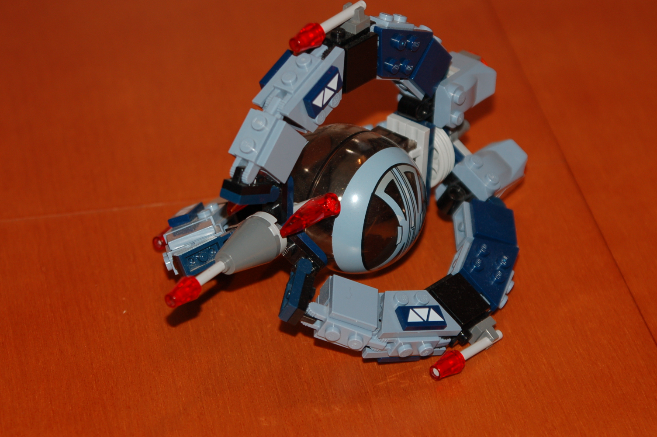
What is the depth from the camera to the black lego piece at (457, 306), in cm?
84.8
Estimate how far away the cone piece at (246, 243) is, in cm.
81.0
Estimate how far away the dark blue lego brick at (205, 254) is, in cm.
84.5
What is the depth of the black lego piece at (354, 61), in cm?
83.1
